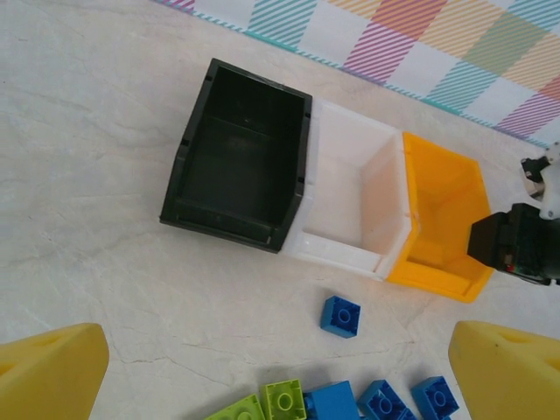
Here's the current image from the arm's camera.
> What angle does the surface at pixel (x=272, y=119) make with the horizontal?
86 degrees
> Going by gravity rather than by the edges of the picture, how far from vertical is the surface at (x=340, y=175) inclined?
88 degrees
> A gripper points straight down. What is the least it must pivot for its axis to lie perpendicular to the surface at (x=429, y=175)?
89 degrees
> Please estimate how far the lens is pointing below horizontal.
55 degrees
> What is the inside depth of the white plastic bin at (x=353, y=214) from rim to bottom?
0.08 m
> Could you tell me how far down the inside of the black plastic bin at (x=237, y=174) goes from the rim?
0.07 m
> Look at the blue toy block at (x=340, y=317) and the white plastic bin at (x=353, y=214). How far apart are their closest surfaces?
0.03 m
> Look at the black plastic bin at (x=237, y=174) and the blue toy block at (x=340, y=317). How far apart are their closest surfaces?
0.07 m
